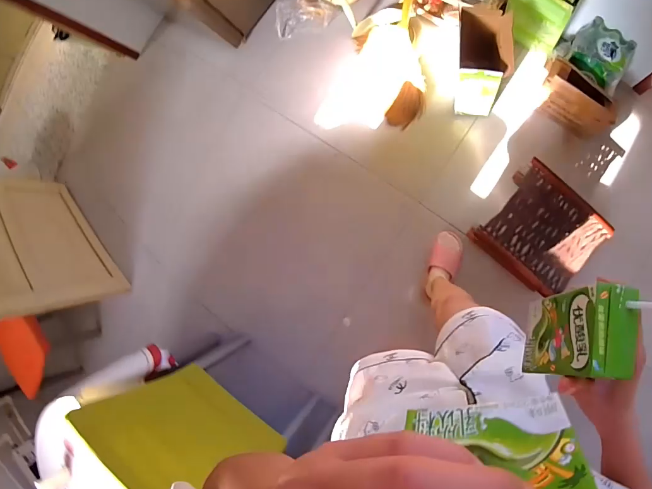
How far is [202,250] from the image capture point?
62.49 inches

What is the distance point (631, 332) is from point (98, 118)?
2.235 m

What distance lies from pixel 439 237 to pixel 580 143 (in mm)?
598

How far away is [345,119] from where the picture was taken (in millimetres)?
1347

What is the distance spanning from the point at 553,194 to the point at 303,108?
0.957 m

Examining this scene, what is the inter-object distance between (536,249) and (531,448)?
92.7 centimetres

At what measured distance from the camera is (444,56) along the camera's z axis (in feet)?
3.810

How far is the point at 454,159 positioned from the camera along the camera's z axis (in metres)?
1.216

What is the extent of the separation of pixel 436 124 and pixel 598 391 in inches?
44.68

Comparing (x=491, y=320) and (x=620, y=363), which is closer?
(x=620, y=363)

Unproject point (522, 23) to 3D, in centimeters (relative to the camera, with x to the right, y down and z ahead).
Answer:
(61.3, -73.2, 99.1)

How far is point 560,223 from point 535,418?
0.951m

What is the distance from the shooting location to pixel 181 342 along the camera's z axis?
1.579 m

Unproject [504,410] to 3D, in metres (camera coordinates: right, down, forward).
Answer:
(0.067, 0.066, 0.129)

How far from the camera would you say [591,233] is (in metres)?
0.850

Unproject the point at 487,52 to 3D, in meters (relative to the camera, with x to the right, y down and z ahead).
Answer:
(0.471, -0.588, 0.994)

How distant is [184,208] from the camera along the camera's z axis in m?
1.639

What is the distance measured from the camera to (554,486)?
0.085m

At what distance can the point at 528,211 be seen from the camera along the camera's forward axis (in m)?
0.904
